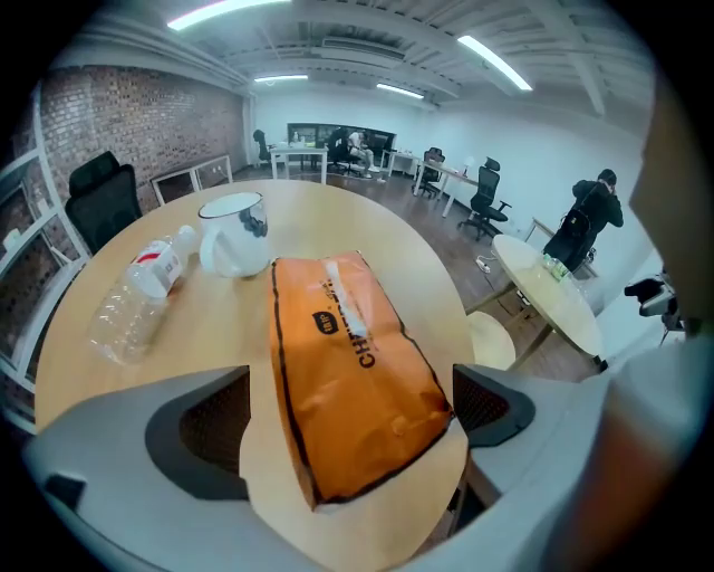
What's the depth to pixel (432, 217), in feet? Format: JSON Answer: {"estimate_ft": 8.4}
the depth at pixel (431, 198), in feet? Format: JSON Answer: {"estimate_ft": 11.6}
Pixel (470, 150) or pixel (309, 134), farther from camera? Format: JSON Answer: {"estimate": "pixel (309, 134)"}
Pixel (250, 145): how much farther than pixel (251, 356), in feet? Format: JSON Answer: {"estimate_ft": 12.3}
Report the point-to-point distance between pixel (231, 384) and pixel (432, 217). Answer in feet. Format: JSON Answer: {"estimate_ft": 10.0}
I'd like to know the distance between pixel (250, 145) and pixel (309, 134). Answer in feet. Format: JSON Answer: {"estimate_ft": 6.3}
